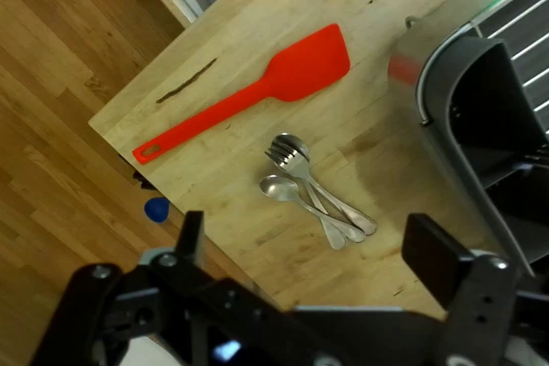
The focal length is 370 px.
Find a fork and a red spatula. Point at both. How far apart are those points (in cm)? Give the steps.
Fork: at (295, 163), depth: about 43.5 cm
Red spatula: at (305, 66), depth: about 38.2 cm
Gap across the image: about 9.6 cm
Depth gap = 43.5 - 38.2 = 5.3 cm
Total distance = sqrt(gap across the image^2 + depth gap^2) = sqrt(9.6^2 + 5.3^2) = 11.0 cm
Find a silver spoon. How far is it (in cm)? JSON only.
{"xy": [279, 188], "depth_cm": 44.4}
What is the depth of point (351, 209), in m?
0.465
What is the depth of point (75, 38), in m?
1.242
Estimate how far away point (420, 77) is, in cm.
27.8
